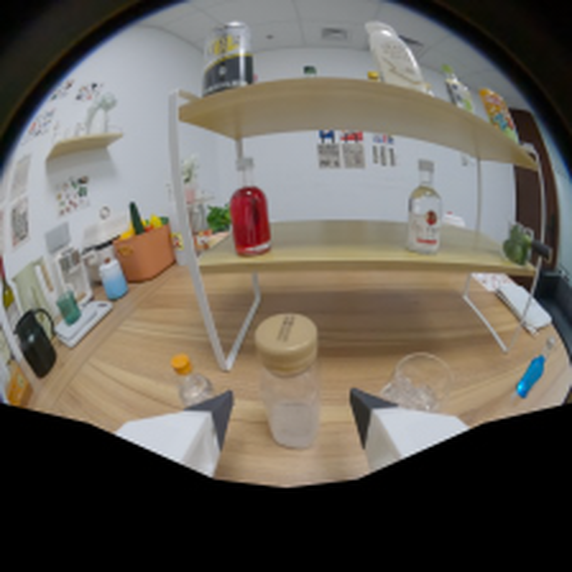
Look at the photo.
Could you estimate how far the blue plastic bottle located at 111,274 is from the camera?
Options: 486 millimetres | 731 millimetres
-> 486 millimetres
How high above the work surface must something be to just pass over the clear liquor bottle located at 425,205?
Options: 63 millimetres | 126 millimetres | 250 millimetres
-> 250 millimetres
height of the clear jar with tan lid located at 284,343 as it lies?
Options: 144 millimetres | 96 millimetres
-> 144 millimetres
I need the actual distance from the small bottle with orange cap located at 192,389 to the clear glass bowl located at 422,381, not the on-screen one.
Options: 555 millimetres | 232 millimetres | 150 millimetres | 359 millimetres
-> 232 millimetres
